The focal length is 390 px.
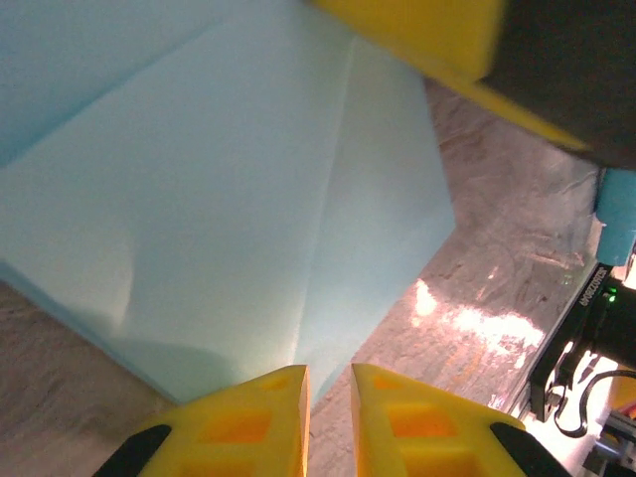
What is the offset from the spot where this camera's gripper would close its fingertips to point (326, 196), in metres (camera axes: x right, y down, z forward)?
(0.000, -0.046, 0.003)

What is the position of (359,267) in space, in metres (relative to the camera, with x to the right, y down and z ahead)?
(0.010, 0.008, 0.112)

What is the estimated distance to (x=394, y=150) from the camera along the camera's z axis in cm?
10.8

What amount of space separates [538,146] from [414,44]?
0.466ft

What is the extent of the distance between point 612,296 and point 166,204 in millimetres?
356

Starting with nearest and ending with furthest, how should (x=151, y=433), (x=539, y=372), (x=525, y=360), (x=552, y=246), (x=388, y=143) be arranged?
(x=151, y=433) → (x=388, y=143) → (x=552, y=246) → (x=525, y=360) → (x=539, y=372)

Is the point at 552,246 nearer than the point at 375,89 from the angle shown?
No

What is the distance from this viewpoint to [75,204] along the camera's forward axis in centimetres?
6.1

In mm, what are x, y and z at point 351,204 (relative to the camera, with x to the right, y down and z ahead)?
(7, -9, 103)

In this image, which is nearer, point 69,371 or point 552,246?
point 69,371

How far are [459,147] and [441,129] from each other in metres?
0.01

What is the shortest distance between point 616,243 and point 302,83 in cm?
28.1

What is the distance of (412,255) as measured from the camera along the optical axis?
129 millimetres

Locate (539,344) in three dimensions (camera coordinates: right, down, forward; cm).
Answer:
(15.0, 7.3, 26.9)

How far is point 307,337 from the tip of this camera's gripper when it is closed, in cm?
1.6

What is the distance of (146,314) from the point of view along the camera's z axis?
7.3cm

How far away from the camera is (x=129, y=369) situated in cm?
7.4

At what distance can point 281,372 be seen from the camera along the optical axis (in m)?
0.08

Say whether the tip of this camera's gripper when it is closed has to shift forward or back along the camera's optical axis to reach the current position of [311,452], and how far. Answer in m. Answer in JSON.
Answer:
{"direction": "forward", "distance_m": 0.029}

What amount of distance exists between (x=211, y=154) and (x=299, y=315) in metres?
0.05

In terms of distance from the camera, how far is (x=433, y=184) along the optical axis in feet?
0.41

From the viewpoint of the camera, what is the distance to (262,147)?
8.0 centimetres

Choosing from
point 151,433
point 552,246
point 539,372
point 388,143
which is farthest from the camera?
point 539,372

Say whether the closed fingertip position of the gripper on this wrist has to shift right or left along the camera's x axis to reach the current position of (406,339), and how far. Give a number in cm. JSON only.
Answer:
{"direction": "right", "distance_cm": 2.9}

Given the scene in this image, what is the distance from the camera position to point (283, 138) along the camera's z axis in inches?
3.27

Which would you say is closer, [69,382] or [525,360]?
[69,382]

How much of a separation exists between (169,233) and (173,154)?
14 mm
